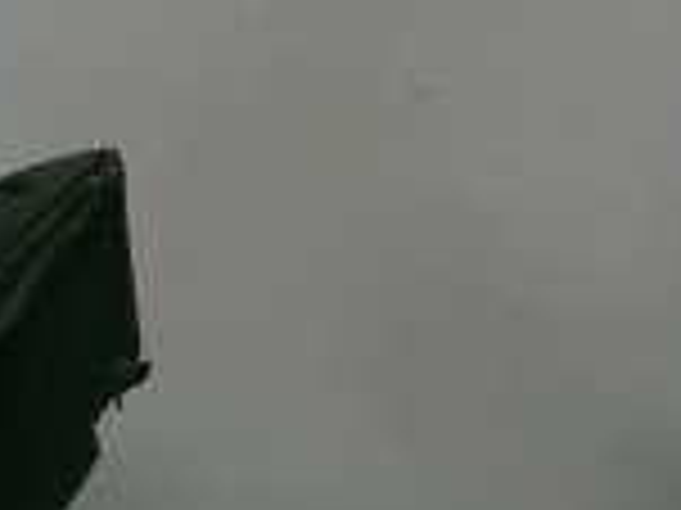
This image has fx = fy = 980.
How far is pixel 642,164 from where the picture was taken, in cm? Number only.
15.2

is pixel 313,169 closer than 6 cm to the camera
Nope.

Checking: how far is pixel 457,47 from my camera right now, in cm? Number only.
16.4

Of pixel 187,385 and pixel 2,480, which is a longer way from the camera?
pixel 187,385

